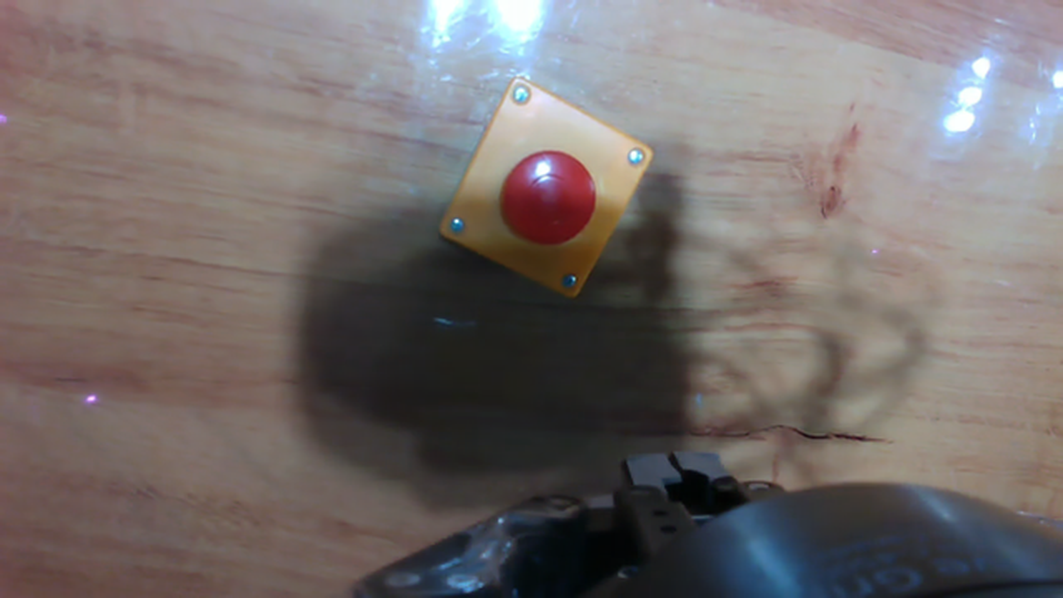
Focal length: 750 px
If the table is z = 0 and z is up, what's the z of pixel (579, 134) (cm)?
around 6 cm
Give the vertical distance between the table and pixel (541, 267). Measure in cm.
around 7 cm
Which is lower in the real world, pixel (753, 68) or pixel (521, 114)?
pixel (753, 68)
